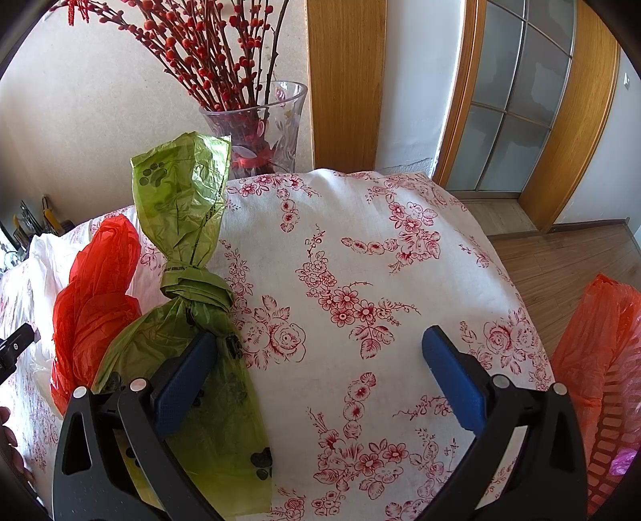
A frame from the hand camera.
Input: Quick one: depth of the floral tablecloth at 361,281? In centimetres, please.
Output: It's roughly 13.0 centimetres from the lens.
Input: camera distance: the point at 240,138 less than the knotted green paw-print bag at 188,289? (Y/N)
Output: N.
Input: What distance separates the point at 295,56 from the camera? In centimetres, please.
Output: Somewhere near 38.2 centimetres.
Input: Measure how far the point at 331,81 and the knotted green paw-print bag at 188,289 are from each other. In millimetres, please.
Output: That's roughly 516 millimetres.
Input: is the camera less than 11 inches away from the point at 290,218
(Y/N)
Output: Y.
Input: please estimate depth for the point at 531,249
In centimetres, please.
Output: Roughly 99.9 centimetres from the viewpoint.
